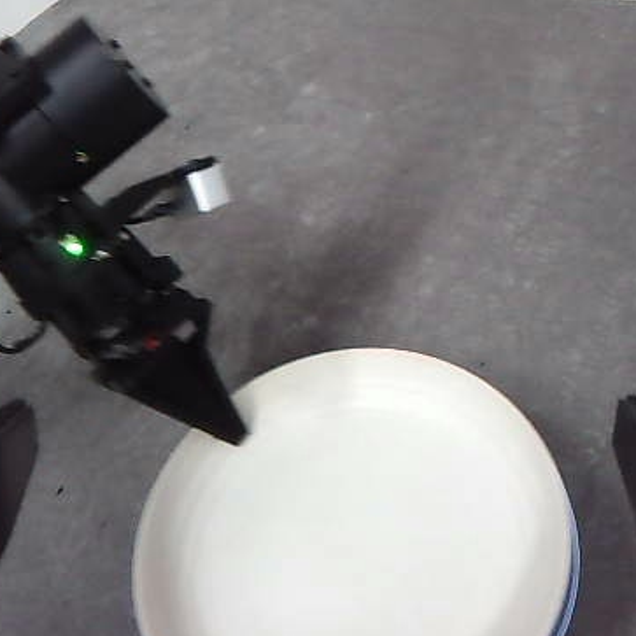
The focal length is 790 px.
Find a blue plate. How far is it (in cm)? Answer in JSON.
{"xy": [573, 580], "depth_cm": 34.1}
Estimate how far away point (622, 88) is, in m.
0.663
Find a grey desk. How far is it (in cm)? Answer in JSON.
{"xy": [538, 165], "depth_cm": 62.0}
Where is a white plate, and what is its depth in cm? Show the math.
Location: (354, 515)
Edge pixels: (146, 502), (570, 502)
Span in pixels = 570 - 146 = 424 px
True span ~ 21.0 cm
Depth = focal length * true span / span in pixels = 790 * 21.0 / 424 = 39.1 cm
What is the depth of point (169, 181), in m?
0.383
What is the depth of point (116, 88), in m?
0.340
